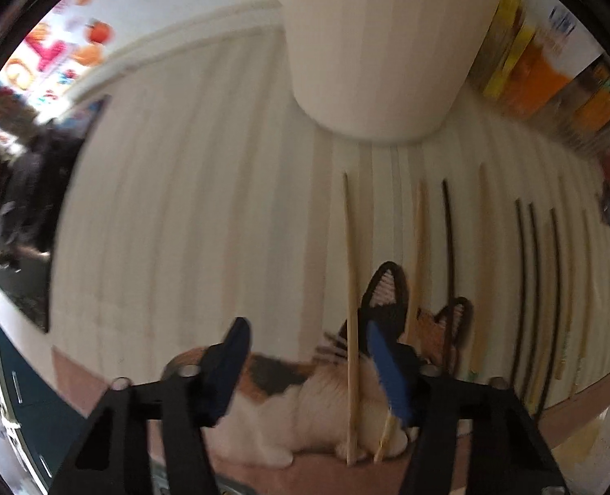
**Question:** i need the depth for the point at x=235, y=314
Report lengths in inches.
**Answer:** 6.1

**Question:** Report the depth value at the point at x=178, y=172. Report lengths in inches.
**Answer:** 7.0

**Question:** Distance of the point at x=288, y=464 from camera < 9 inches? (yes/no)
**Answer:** yes

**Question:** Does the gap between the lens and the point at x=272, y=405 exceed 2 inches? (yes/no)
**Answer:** yes

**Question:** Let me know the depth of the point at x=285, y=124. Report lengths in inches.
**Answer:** 7.1

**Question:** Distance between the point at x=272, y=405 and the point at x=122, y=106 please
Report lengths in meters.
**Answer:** 0.359

